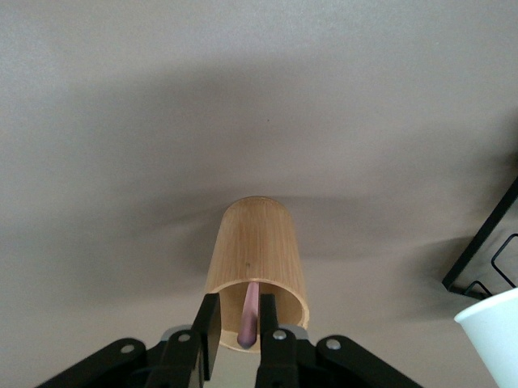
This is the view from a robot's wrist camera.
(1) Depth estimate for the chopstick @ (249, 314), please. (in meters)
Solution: Its depth is about 0.182 m.
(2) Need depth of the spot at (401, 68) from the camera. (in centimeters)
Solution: Its depth is about 27.1 cm.
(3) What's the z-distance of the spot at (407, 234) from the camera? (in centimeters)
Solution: Maybe 34.8 cm.
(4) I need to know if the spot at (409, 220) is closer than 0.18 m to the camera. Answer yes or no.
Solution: no
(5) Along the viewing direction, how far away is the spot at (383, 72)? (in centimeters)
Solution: 27.2 cm from the camera.
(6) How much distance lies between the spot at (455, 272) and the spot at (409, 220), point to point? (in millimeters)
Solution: About 94 mm.
